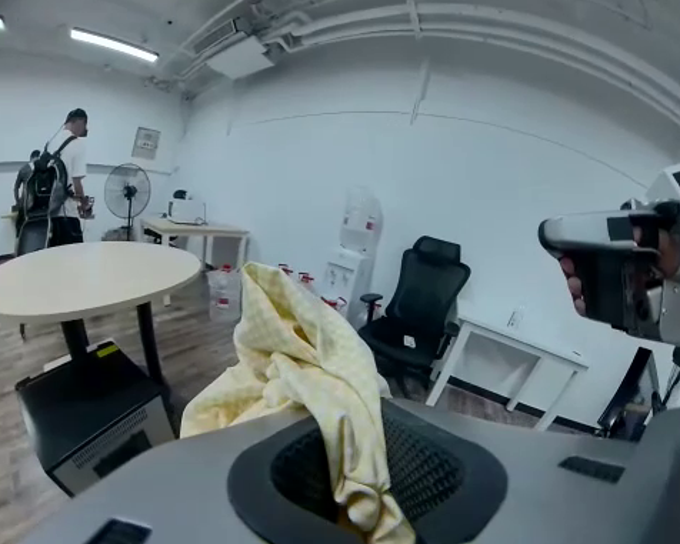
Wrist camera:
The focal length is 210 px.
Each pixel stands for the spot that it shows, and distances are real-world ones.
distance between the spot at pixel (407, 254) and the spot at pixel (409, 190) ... 0.6 m.
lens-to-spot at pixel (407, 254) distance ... 1.7 m.
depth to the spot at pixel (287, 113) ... 2.5 m.
